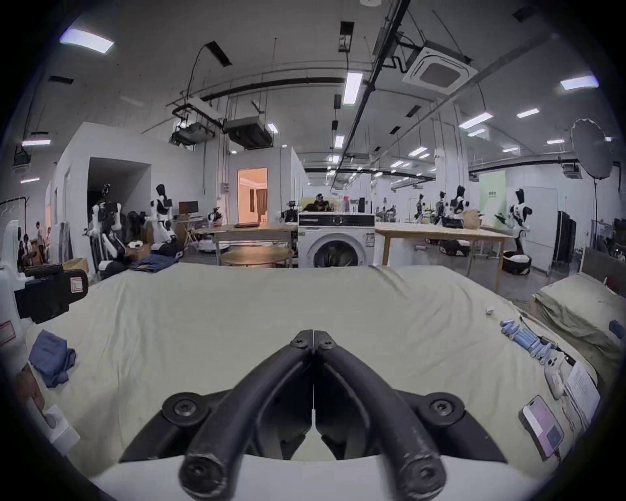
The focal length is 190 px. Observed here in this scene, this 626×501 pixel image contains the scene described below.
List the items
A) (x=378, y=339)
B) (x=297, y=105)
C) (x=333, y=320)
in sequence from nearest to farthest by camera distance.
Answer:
(x=378, y=339), (x=333, y=320), (x=297, y=105)

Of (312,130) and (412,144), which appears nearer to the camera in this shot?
(412,144)

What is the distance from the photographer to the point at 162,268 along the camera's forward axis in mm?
841

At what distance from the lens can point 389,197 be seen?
290.85 inches

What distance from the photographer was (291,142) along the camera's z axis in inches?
312.92

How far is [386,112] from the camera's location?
6.046 meters

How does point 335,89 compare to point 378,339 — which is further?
point 335,89

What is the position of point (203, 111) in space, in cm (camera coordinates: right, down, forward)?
(-256.0, -325.5, 301.1)

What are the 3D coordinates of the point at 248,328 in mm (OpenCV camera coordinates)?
(-169, 207, 443)

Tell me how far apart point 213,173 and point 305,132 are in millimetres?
4941

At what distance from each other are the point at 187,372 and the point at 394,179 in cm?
868.8

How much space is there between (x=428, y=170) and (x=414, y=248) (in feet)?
17.150

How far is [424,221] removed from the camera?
5.712 metres

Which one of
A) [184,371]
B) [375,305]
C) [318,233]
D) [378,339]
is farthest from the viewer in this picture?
[318,233]

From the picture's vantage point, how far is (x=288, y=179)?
599.4cm

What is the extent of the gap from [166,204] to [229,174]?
3477 millimetres

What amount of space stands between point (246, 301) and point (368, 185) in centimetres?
791.5

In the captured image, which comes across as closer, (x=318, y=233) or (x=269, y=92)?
(x=318, y=233)

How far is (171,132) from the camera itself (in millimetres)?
3903

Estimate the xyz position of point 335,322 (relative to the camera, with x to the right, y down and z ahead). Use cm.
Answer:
(6.0, 19.7, 48.2)

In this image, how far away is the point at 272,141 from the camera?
598.9 cm

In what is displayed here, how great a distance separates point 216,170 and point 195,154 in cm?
103.2

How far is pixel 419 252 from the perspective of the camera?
3.781m
